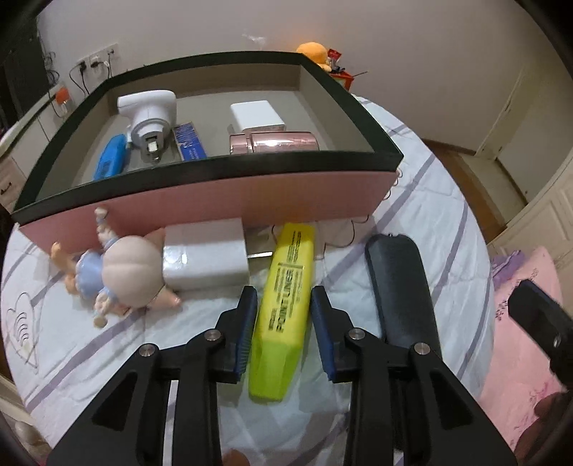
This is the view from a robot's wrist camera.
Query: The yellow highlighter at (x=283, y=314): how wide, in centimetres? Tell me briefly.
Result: The yellow highlighter at (x=283, y=314) is roughly 2.4 centimetres across.
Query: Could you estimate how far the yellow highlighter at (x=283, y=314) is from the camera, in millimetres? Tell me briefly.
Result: The yellow highlighter at (x=283, y=314) lies at roughly 104 millimetres from the camera.
